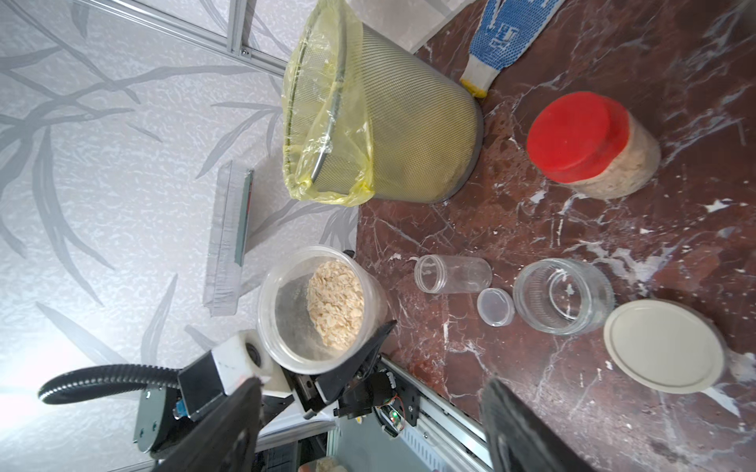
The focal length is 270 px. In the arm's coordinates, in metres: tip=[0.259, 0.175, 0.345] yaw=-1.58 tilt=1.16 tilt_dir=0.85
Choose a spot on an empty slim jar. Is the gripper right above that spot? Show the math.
Empty slim jar: pixel (452, 273)
Where the gripper would land: (664, 330)
Offset right in the picture ≈ -0.185 m
Offset up in the picture ≈ 0.054 m
Picture right, in the arm's axes = (cos(yaw), sin(yaw)) = (cos(-1.58), sin(-1.58)) = (-0.009, -1.000)
Picture up, in the arm's axes = (-sin(yaw), cos(yaw)) = (1.000, -0.009)
Move = offset right · picture right + offset up · picture up = -0.185 · (-0.009, -1.000) + 0.054 · (1.000, -0.009) = (0.056, 0.185) m
New position = tip + move = (0.259, 0.175) + (0.056, 0.185) = (0.315, 0.360) m
Distance to move = √(0.056² + 0.185²) = 0.193 m
Lined up (within 0.02 m)? 0.193 ≥ 0.02, so no
